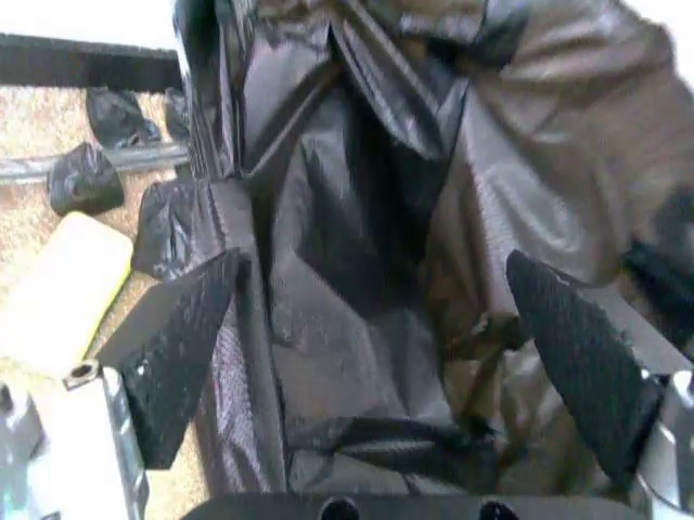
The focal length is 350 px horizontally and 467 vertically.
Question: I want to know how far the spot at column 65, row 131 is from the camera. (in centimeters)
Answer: 39.6 cm

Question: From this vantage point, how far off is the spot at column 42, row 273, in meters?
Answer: 0.324 m

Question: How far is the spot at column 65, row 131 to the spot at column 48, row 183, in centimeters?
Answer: 8.4 cm

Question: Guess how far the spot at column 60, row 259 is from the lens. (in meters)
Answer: 0.332 m

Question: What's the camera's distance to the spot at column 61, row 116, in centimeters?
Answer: 39.9 cm

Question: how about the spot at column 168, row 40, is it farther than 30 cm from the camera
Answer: Yes

